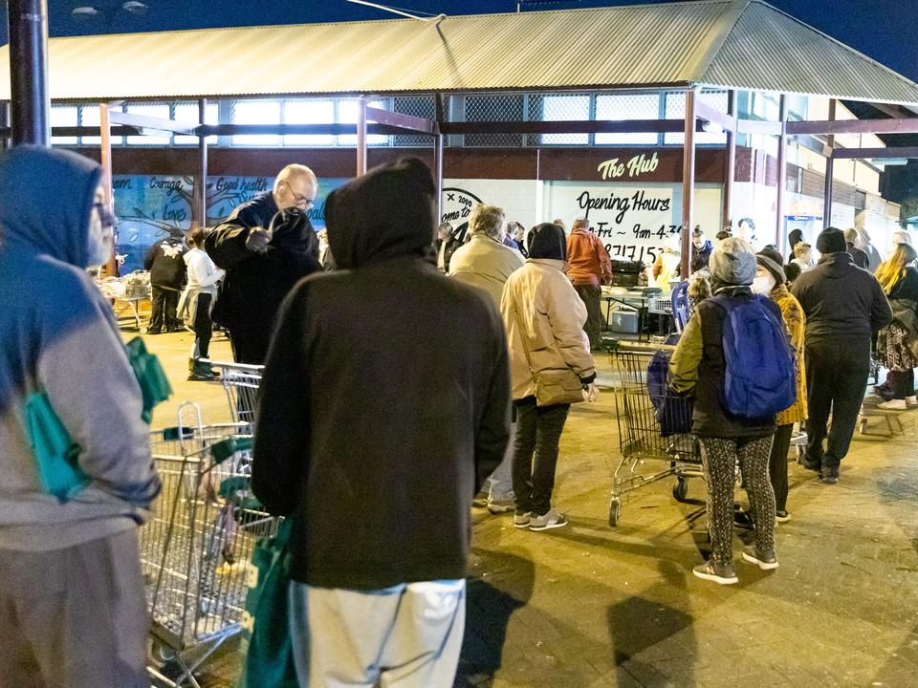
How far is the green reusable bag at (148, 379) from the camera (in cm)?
261.7
